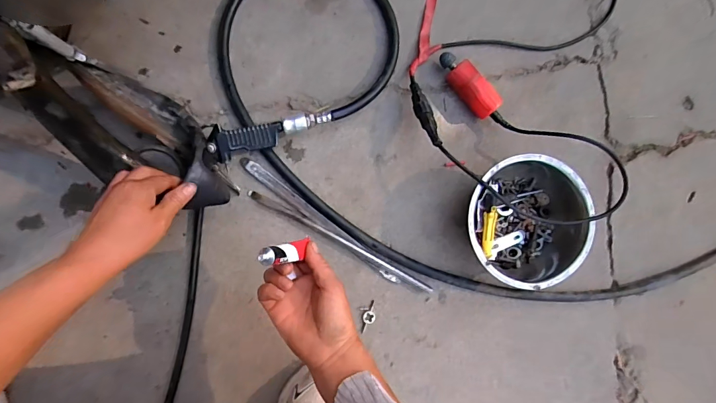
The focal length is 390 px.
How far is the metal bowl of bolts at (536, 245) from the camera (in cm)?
58.5
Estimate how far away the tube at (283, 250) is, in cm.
39.8
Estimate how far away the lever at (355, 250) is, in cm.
58.4
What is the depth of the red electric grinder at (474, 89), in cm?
59.9
